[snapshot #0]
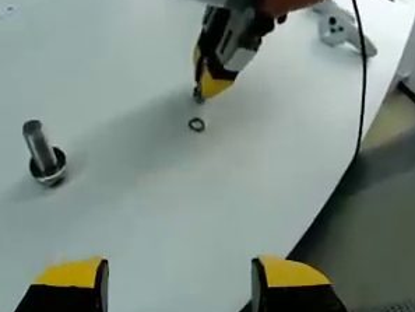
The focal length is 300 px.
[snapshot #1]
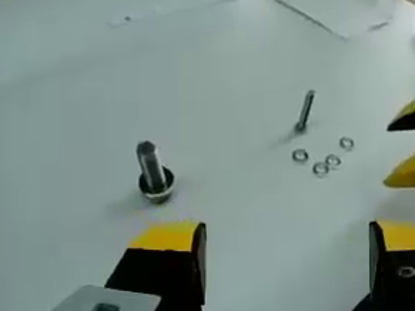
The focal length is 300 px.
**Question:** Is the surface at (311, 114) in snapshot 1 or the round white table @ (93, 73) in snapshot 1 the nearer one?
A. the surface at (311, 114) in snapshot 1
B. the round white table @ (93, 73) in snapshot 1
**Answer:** A. the surface at (311, 114) in snapshot 1

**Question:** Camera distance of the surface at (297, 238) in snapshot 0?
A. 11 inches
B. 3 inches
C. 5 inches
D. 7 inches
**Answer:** A. 11 inches

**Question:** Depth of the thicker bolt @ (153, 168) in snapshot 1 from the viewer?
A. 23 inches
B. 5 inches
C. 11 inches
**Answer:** C. 11 inches

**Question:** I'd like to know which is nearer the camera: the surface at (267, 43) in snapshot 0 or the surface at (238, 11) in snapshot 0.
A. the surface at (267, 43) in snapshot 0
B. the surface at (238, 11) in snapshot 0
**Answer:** B. the surface at (238, 11) in snapshot 0

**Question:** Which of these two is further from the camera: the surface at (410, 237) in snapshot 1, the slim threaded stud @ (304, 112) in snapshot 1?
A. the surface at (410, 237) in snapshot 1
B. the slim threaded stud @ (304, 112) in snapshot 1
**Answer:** B. the slim threaded stud @ (304, 112) in snapshot 1

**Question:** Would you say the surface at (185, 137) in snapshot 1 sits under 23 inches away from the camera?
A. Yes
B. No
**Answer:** A. Yes

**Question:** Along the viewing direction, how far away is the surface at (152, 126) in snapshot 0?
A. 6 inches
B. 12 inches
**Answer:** B. 12 inches

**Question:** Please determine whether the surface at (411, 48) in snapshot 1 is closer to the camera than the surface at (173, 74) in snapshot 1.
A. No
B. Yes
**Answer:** A. No

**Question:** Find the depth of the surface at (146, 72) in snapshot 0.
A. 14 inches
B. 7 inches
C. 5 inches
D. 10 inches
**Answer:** A. 14 inches

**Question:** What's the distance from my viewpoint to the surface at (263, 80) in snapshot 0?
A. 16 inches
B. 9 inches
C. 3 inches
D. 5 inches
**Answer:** A. 16 inches

